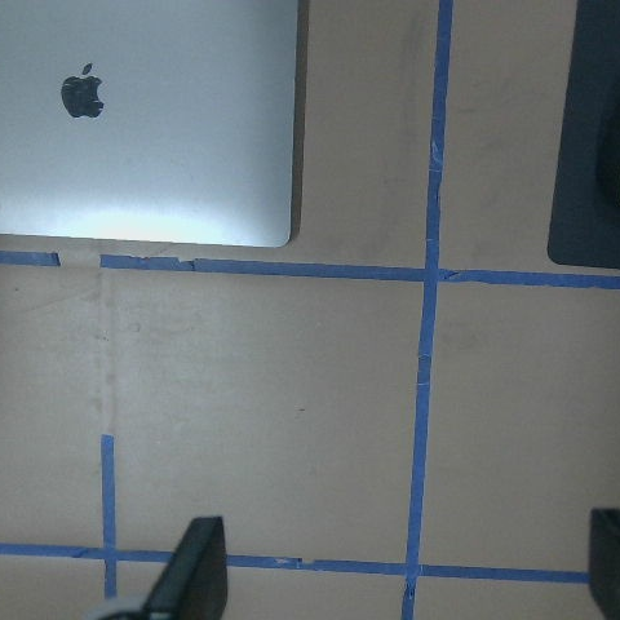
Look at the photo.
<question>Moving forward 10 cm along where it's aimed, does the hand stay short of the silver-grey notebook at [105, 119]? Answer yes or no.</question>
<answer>Yes.</answer>
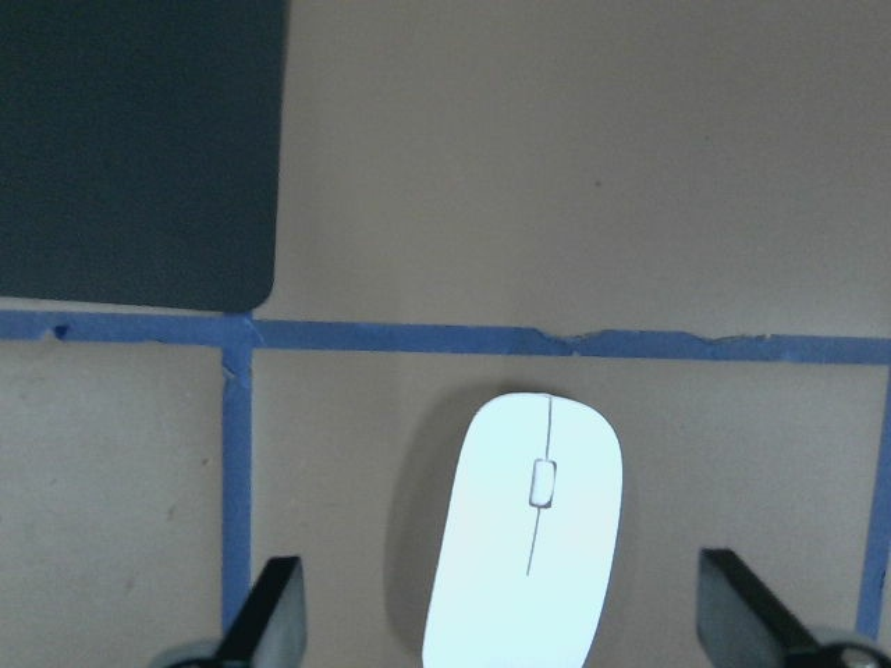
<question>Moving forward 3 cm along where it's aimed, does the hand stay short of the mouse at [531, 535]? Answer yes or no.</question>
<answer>Yes.</answer>
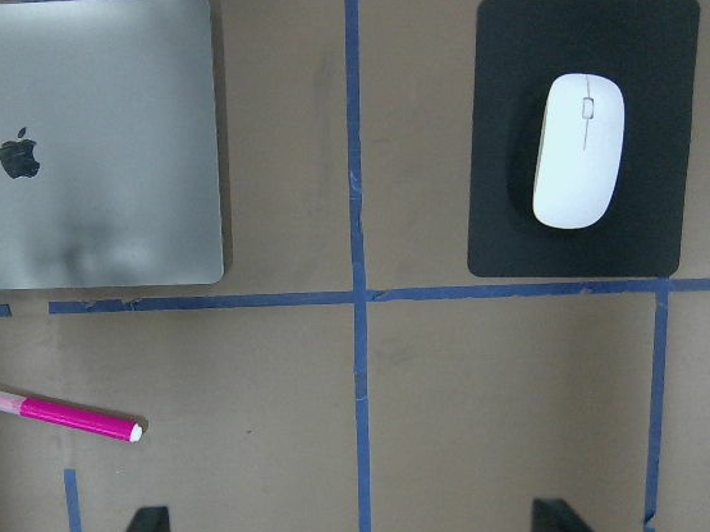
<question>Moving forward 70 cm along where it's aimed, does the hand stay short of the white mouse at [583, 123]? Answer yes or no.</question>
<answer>No.</answer>
